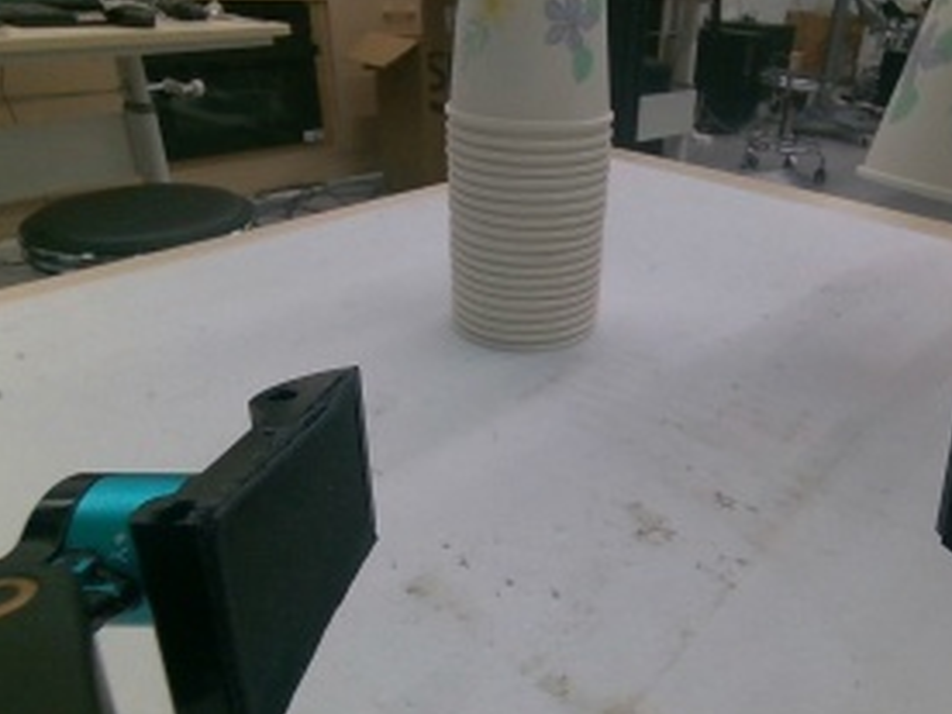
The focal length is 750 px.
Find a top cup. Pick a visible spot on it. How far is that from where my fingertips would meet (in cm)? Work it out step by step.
Where the fingertips would meet: pixel (654, 452), depth ~ 11.4 cm
Top cup: pixel (532, 56), depth ~ 28.8 cm
Ahead = object depth - fingertip depth = 28.8 - 11.4 = 17.4 cm
Right of the fingertips ~ -3.2 cm
Down from the fingertips ~ -14.1 cm
Straight-line distance = sqrt(ahead**2 + right**2 + down**2) = sqrt(17.4**2 + (-3.2)**2 + (-14.1)**2) = 22.6 cm
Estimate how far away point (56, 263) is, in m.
1.018
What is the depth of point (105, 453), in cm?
26.3
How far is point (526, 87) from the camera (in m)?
0.293
